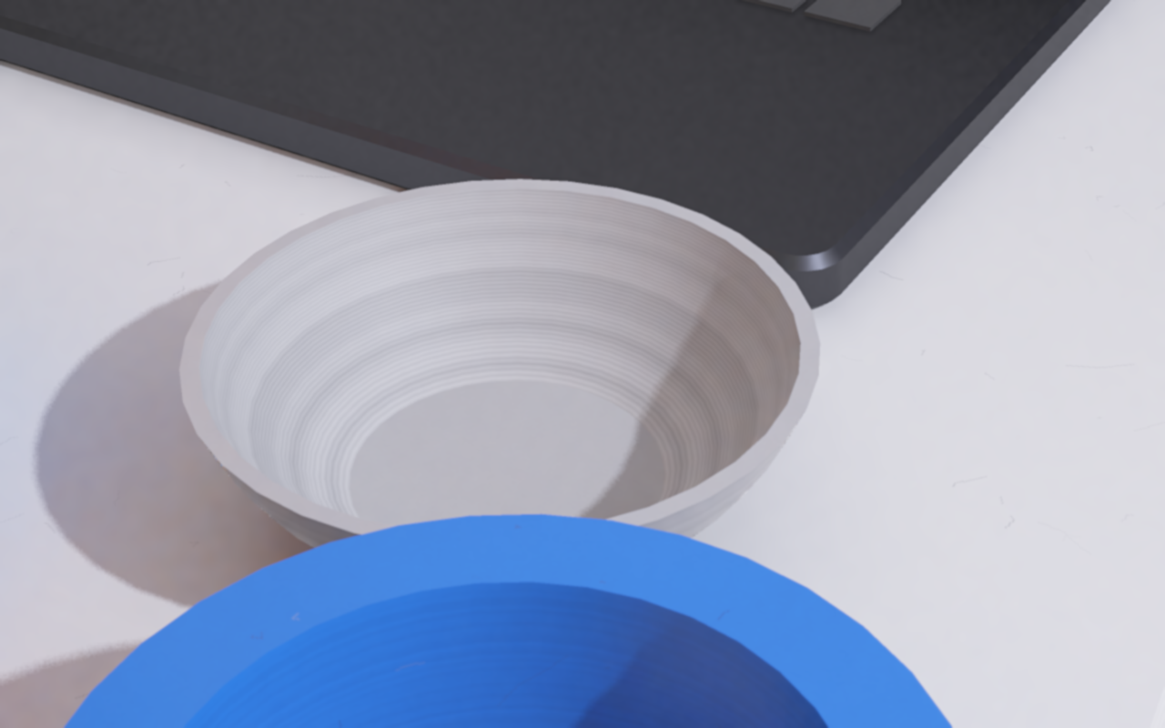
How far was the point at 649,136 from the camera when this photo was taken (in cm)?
39.8

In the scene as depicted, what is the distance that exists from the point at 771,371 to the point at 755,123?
3.93 inches

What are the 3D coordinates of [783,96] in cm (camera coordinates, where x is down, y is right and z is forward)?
(-5.5, 4.1, 41.1)

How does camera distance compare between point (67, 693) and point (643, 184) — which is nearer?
point (67, 693)

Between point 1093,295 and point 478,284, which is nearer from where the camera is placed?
point 478,284

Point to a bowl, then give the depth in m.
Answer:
[501, 362], 0.346 m

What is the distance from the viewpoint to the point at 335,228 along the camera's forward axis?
1.108 feet

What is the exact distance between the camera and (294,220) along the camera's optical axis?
1.301 ft

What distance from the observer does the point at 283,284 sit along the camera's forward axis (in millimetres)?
331

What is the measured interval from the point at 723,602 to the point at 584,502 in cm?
8.6

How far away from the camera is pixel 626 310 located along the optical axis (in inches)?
13.52

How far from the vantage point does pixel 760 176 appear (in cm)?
38.4

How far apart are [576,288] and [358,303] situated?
0.124 feet

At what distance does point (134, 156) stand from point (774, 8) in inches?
5.64

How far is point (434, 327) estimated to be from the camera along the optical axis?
1.134 ft

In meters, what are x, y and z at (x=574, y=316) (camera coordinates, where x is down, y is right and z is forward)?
(-0.008, -0.001, 0.346)

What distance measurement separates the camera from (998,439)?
0.336 m

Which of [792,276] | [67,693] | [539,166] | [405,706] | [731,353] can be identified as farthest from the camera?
[539,166]
